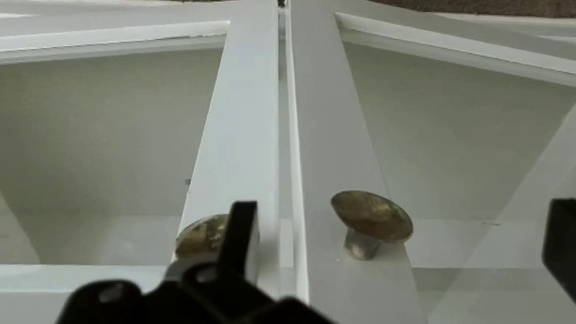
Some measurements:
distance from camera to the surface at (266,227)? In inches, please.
approximately 11.2 in
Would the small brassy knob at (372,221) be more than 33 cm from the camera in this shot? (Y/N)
N
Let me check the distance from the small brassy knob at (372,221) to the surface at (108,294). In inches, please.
approximately 6.3 in
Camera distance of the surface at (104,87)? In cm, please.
approximately 69.0 cm
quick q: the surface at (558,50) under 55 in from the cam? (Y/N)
Y
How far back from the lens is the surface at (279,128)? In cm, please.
approximately 37.6 cm
